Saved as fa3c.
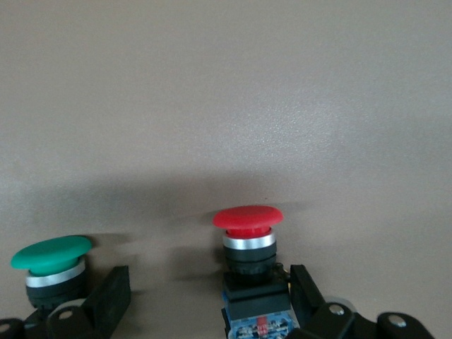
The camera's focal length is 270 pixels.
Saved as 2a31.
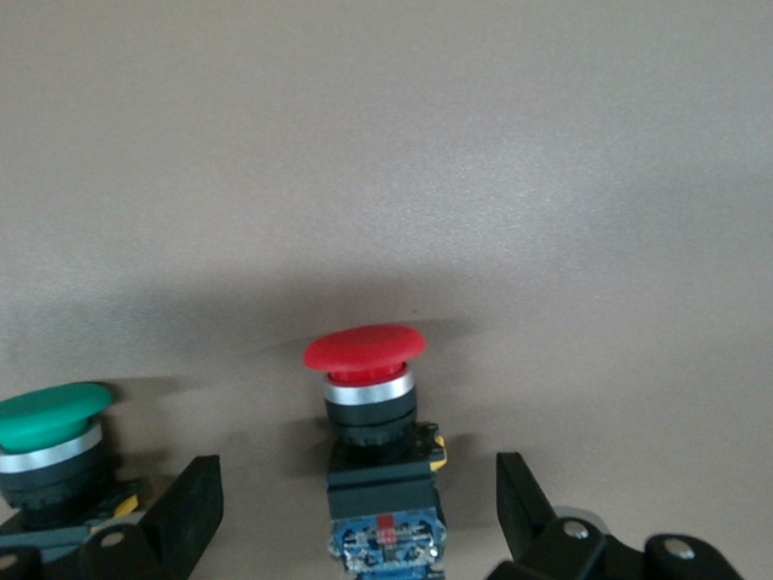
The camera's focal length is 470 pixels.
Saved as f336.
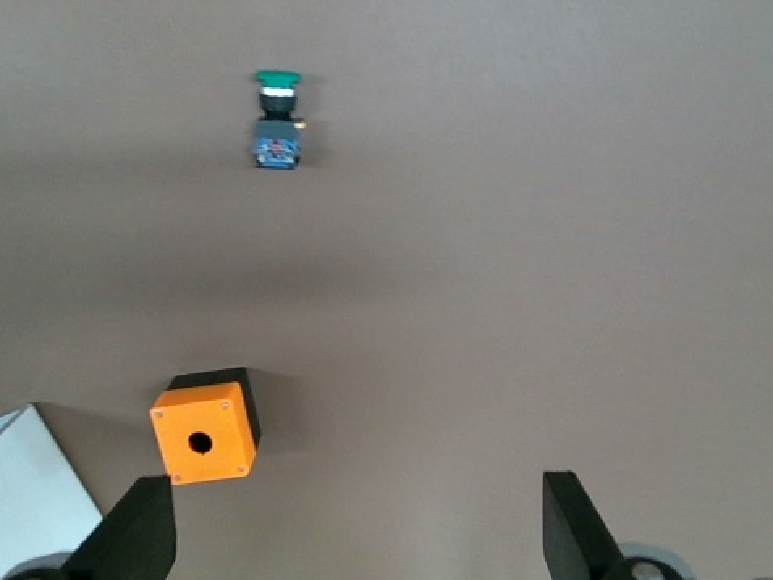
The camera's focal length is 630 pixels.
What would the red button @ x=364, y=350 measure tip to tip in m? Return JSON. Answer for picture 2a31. {"answer_m": 0.041}
